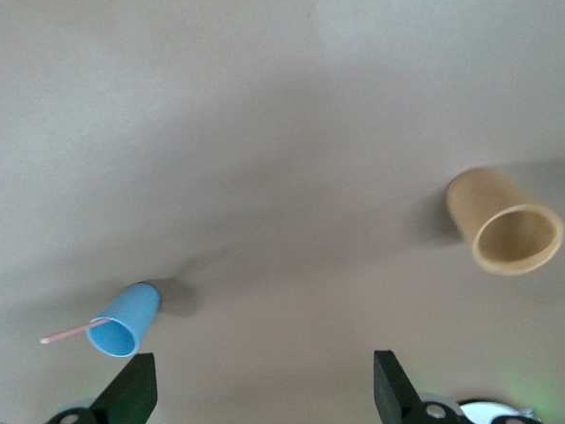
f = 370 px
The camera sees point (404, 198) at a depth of 0.499 metres.
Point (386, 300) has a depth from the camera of 0.572 metres.
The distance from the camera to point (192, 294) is 0.624 metres.
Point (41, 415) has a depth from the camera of 0.836 metres.
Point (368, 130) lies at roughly 0.468 metres from the camera.
